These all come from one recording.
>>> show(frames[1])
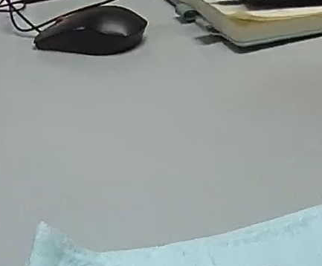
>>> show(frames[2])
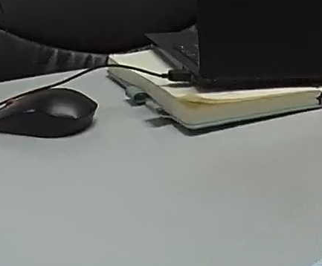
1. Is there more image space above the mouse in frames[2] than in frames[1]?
yes
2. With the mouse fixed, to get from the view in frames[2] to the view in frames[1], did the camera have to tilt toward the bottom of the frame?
yes
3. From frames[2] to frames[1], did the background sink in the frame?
no
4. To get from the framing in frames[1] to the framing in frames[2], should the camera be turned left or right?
right
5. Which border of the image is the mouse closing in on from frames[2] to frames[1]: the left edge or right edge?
right edge
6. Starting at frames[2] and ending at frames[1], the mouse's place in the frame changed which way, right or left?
right
